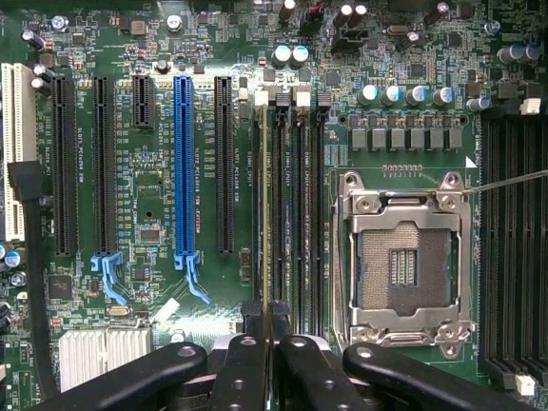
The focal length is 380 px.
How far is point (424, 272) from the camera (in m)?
0.200
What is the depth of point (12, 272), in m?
0.194
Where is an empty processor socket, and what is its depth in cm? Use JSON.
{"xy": [405, 264], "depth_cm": 20.0}
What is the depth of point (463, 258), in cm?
20.2
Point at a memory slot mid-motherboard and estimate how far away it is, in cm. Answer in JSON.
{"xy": [153, 161], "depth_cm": 19.6}
